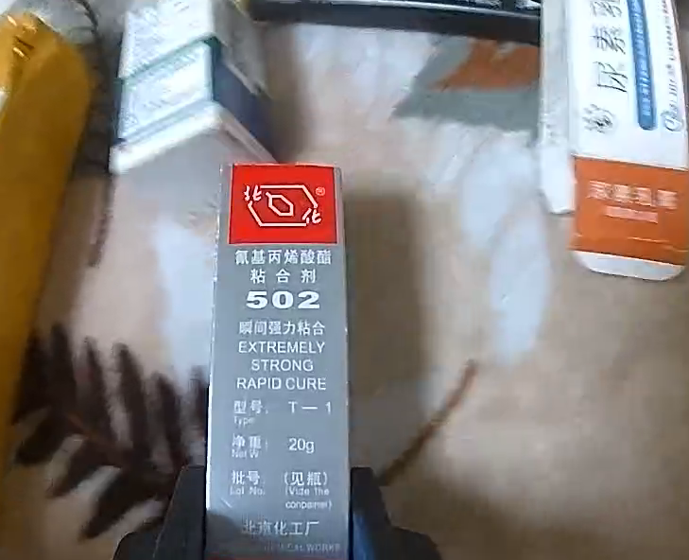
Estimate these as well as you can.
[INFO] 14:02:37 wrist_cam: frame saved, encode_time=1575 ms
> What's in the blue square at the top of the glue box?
The square is red, with a white logo.
> Report the point-to-point distance between the leaf-print blanket seen at <610, 486> and the white-and-orange ointment carton seen at <610, 61>.
~3.8 inches
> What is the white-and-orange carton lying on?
A leaf-patterned cloth.
> Give the depth of the leaf-print blanket seen at <610, 486> relative to the camera.
~4.4 inches
> Would point <638, 417> be more than 2.7 inches from the camera in this shot? (Y/N)
Y
> depth from camera for point <178, 60>
~6.1 inches
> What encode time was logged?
1575 ms
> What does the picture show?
A gripper holds a grey and red box of 502 adhesive above a leaf-patterned cloth, with other cartons and a yellow item around it.
